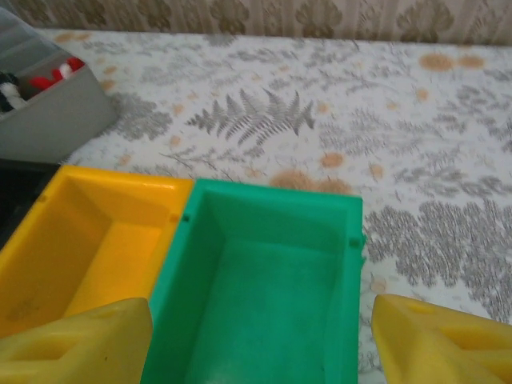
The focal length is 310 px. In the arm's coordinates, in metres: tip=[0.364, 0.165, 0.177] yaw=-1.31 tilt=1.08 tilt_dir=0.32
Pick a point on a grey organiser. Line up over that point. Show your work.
Grey organiser: at (62, 116)
Going straight down, the gripper lands at: (289, 375)
Gap right in the image ≈ -0.233 m
Gap up in the image ≈ 0.254 m
Image right, in the arm's axes = (cos(yaw), sin(yaw)) = (cos(-1.31), sin(-1.31)) = (0.258, -0.966)
Image up, in the arm's axes = (-sin(yaw), cos(yaw)) = (0.966, 0.258)
Move = gap right · image right + gap up · image up = -0.233 · (0.258, -0.966) + 0.254 · (0.966, 0.258) = (0.185, 0.291) m
Target = tip + move = (0.364, 0.165) + (0.185, 0.291) = (0.549, 0.456) m
Distance to move = √(0.185² + 0.291²) = 0.345 m
Lined up before the move (within 0.02 m)? 0.345 ≥ 0.02, so no
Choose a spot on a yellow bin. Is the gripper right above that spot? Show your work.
Yellow bin: at (88, 248)
Going straight down, the gripper lands at: (289, 375)
Gap right in the image ≈ -0.175 m
Gap up in the image ≈ 0.104 m
Image right, in the arm's axes = (cos(yaw), sin(yaw)) = (cos(-1.31), sin(-1.31)) = (0.258, -0.966)
Image up, in the arm's axes = (-sin(yaw), cos(yaw)) = (0.966, 0.258)
Move = gap right · image right + gap up · image up = -0.175 · (0.258, -0.966) + 0.104 · (0.966, 0.258) = (0.055, 0.196) m
Target = tip + move = (0.364, 0.165) + (0.055, 0.196) = (0.419, 0.361) m
Distance to move = √(0.055² + 0.196²) = 0.204 m
Lined up (within 0.02 m)? 0.204 ≥ 0.02, so no
